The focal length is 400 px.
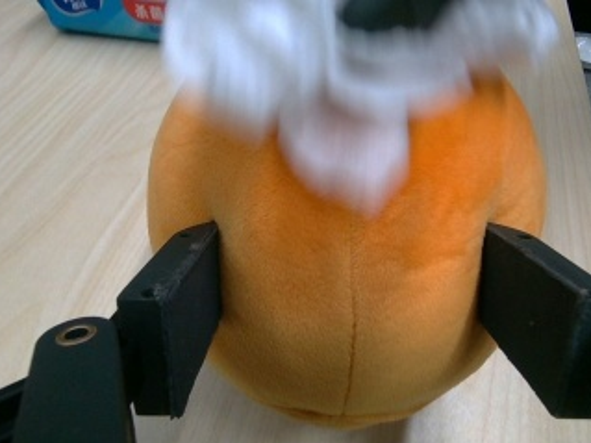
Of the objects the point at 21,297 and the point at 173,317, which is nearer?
the point at 173,317

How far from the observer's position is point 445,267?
7.7 centimetres

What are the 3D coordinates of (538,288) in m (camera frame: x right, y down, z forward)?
(0.044, 0.012, 0.070)

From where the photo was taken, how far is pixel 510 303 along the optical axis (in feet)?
0.255

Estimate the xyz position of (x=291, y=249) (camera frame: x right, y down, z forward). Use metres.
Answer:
(-0.001, 0.005, 0.076)

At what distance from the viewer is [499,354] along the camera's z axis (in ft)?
0.484

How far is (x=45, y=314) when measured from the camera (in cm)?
16.2

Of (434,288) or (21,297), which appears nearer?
(434,288)

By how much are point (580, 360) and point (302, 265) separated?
0.160 ft

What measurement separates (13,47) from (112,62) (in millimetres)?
71

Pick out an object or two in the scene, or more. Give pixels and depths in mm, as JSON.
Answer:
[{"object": "orange plush toy", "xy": [356, 286], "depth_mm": 74}]

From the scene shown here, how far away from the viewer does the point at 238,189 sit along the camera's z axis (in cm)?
8.2

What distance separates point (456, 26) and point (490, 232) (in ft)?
0.138

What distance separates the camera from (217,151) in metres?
0.086

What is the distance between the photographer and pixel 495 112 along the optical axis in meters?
0.085

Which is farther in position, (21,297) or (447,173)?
(21,297)

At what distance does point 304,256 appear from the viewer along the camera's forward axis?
2.98 inches

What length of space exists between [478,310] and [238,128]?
6.5cm
